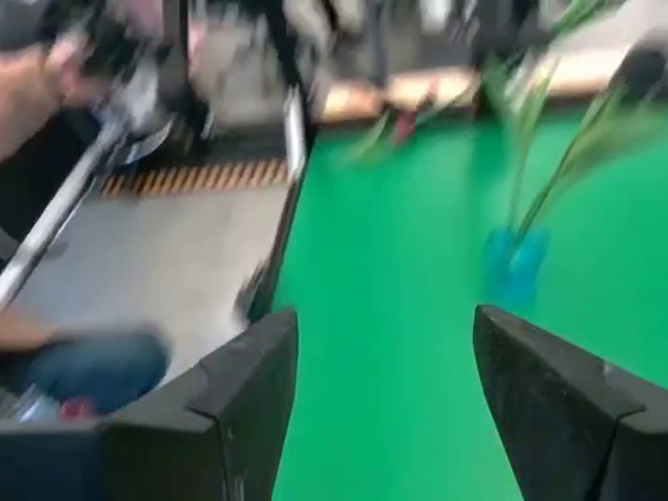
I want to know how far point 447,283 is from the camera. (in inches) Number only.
25.0
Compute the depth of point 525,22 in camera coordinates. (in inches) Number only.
27.8
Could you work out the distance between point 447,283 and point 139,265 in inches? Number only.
70.5
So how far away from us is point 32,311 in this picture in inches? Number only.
80.7
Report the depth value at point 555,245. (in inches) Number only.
24.9
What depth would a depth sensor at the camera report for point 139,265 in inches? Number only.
82.2
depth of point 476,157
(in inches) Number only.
31.2
